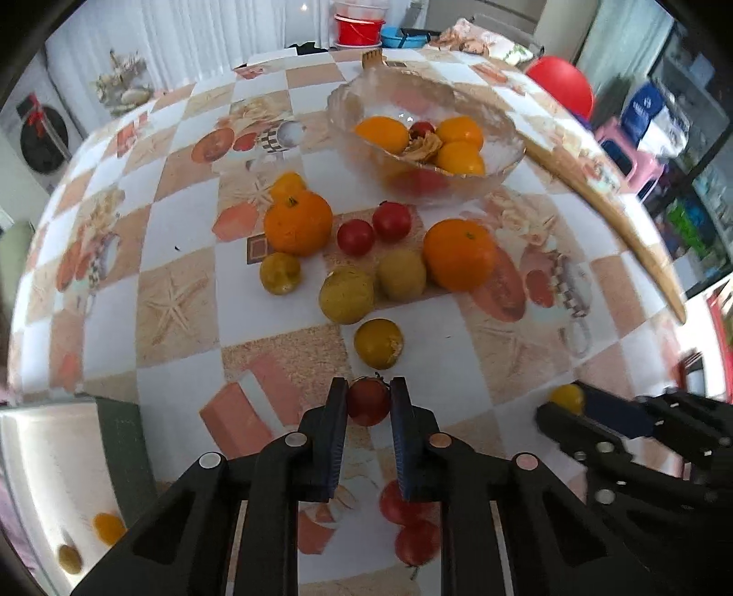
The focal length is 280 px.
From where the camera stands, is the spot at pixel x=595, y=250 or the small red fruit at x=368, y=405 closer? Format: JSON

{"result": "small red fruit at x=368, y=405"}

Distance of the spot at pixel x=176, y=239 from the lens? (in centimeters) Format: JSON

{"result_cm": 15.4}

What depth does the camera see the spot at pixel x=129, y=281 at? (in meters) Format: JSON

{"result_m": 0.141}

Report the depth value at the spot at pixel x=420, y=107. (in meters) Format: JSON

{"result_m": 0.188}

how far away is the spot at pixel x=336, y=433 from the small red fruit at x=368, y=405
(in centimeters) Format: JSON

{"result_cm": 3.1}

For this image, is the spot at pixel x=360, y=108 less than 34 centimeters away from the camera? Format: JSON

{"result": true}

